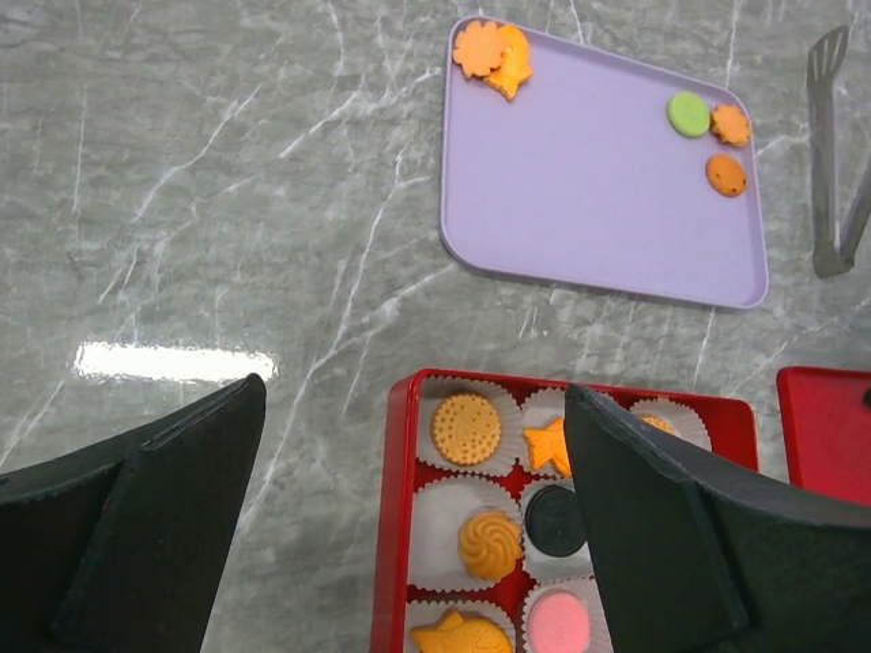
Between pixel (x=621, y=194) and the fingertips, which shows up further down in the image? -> The fingertips
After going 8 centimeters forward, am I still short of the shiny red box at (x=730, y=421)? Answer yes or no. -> Yes
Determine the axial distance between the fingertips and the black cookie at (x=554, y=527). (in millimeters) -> Around 45 millimeters
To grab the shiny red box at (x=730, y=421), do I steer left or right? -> Right
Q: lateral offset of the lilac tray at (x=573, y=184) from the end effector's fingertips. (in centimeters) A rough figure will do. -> 12 centimeters to the right
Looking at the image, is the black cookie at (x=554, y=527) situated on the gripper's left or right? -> Right
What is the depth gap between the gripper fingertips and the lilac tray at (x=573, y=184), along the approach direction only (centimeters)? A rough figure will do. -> Around 29 centimeters
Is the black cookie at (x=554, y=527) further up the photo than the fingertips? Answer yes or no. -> No
